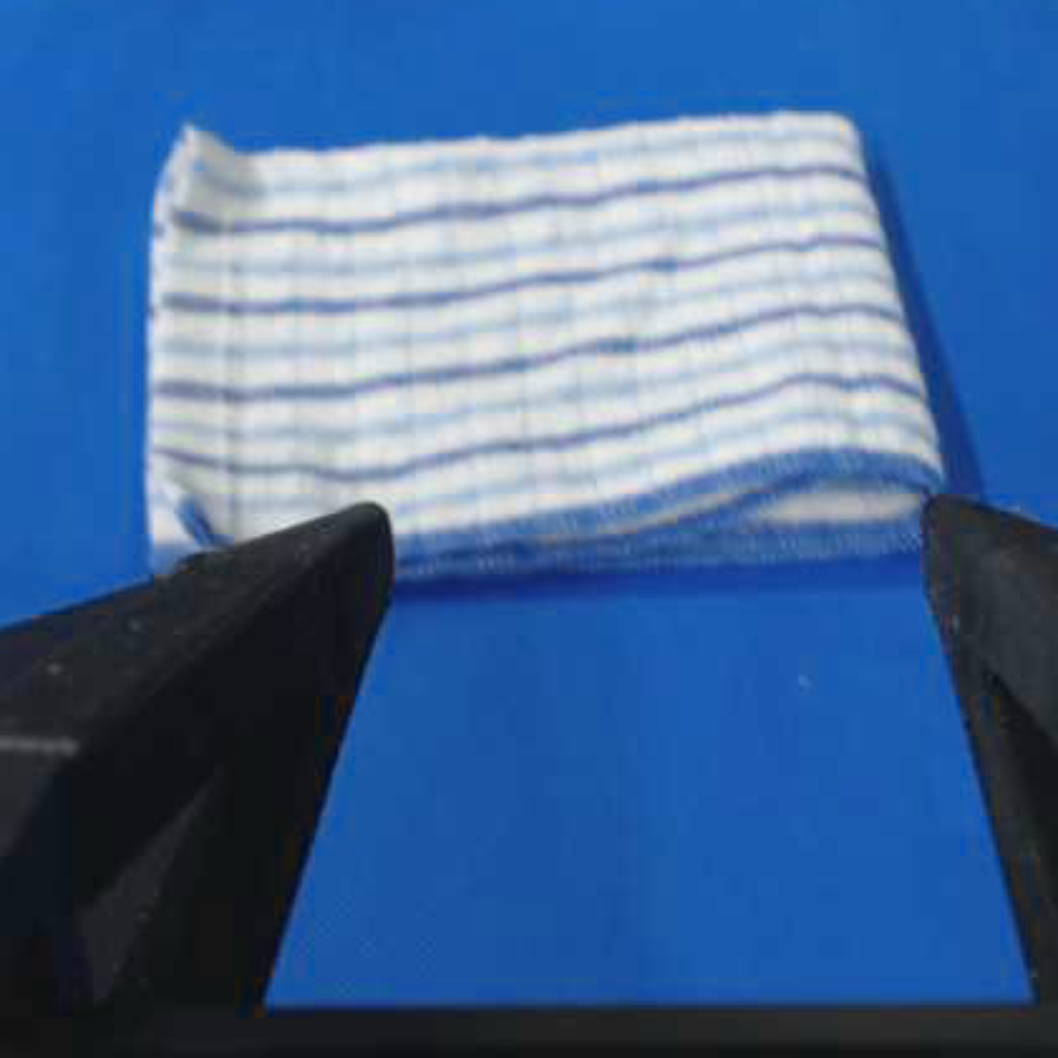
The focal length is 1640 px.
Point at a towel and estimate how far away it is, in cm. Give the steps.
Pixel: (658, 537)
Opposite edges: (146, 357), (916, 338)
Size in pixels = sqrt((916 - 146)^2 + (357 - 338)^2) = 770 px
True size: about 17.7 cm
Distance from the camera = focal length * true size / size in pixels = 1640 * 17.7 / 770 = 37.7 cm
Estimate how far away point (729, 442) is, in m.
0.35
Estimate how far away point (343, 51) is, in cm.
46.3
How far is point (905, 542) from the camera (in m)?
0.35
